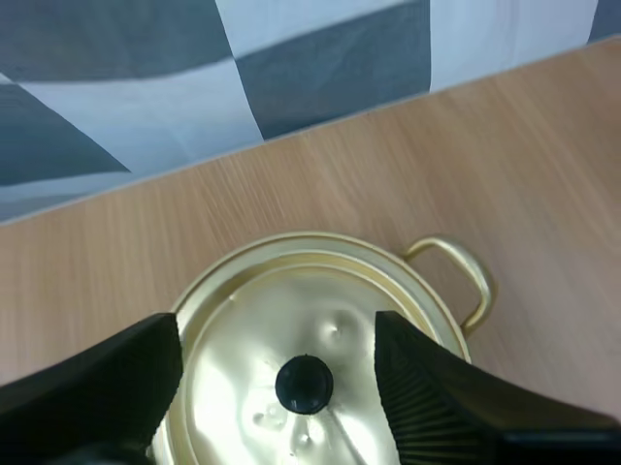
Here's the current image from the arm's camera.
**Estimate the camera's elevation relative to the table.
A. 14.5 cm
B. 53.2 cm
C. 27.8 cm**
C

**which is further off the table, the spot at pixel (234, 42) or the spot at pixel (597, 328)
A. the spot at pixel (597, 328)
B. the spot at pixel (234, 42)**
B

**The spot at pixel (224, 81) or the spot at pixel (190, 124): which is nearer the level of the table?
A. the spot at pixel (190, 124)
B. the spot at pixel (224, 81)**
A

